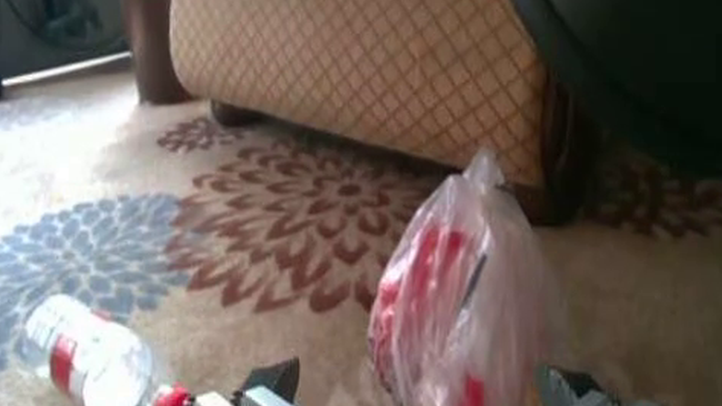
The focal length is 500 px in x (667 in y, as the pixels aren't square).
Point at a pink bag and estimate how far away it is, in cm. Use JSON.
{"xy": [455, 296], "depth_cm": 32.6}
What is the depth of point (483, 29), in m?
0.60
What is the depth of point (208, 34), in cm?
95.9
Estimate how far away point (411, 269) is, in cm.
34.3
